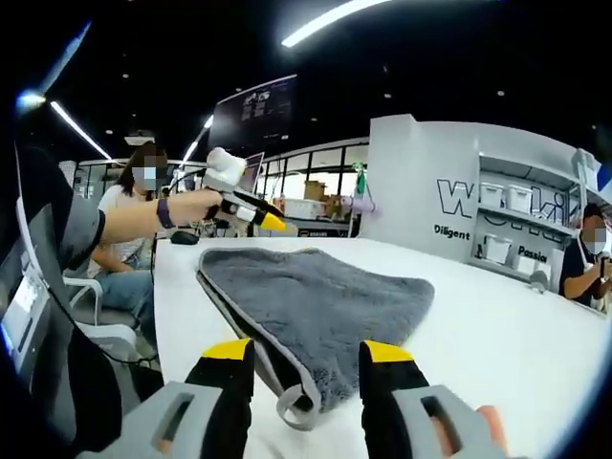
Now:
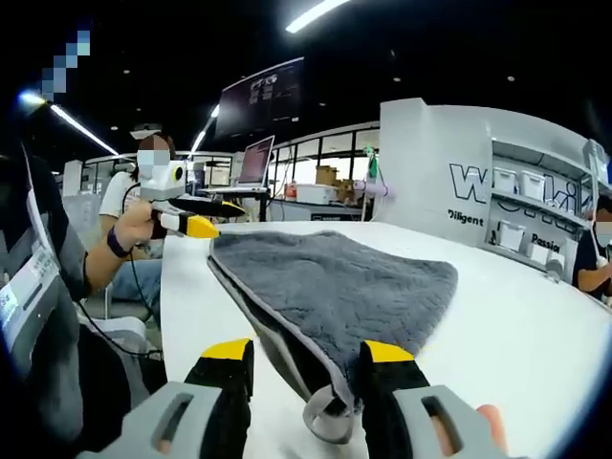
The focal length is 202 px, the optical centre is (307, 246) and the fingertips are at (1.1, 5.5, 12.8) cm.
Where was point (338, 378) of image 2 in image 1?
[307, 379]
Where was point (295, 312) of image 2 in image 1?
[275, 325]
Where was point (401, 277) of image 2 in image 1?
[376, 294]
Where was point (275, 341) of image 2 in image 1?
[257, 349]
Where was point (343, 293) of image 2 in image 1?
[321, 308]
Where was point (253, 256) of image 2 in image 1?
[240, 273]
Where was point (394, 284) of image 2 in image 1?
[369, 301]
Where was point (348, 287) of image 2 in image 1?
[326, 303]
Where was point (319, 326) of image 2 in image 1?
[294, 337]
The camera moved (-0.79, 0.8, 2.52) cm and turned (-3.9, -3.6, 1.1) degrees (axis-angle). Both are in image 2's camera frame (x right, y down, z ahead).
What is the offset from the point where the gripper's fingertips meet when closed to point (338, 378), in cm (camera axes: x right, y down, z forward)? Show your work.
In image 1: (307, 379)
Lens distortion: too large to triangulate
Depth by eye ≈ 9.3 cm
Right of the camera ≈ 1.7 cm
Down from the camera ≈ 7.3 cm
Offset = (right, down, depth) - fingertips = (1.7, 7.3, 9.3) - (1.1, 5.5, 12.8) = (0.6, 1.8, -3.5) cm
Would closing now pinch that exact spot? maybe
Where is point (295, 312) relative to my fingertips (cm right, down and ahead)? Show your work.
In image 1: (275, 325)
Lens distortion: small
Without the rotation = (275, 325) rotated by (3.9, 3.6, -1.1) degrees = (290, 309)
Disparity in x = 290 - 295 = -5 px, too small to triangulate
Depth by eye ≈ 16.4 cm
Right of the camera ≈ -1.0 cm
Down from the camera ≈ 5.6 cm
Offset = (right, down, depth) - fingertips = (-1.0, 5.6, 16.4) - (1.1, 5.5, 12.8) = (-2.1, 0.1, 3.6) cm
Would closing now pinch that exact spot? no
